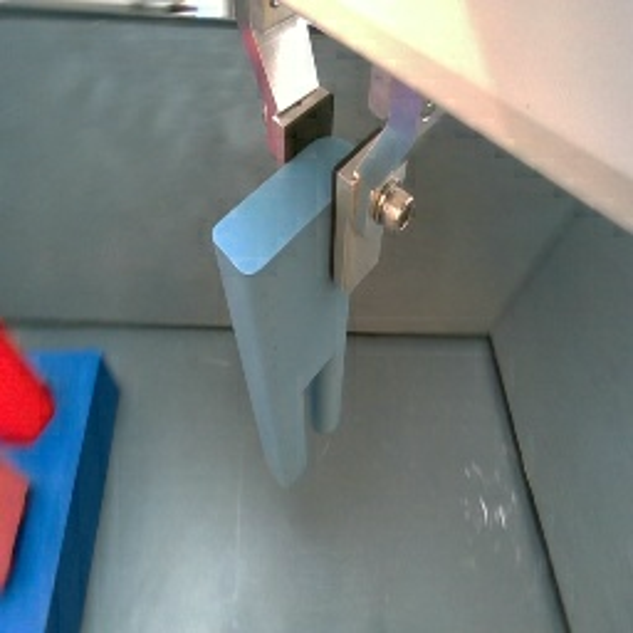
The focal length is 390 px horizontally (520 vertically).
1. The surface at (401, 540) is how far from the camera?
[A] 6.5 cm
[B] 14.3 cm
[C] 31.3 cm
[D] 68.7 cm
C
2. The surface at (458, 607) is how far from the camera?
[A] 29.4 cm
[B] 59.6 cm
A
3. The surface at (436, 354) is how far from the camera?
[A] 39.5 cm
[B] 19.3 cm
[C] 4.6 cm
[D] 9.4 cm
A
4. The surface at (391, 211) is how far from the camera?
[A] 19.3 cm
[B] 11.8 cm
B
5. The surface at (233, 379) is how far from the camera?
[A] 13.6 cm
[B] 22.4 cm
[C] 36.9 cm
C
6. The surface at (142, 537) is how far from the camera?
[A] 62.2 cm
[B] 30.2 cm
B
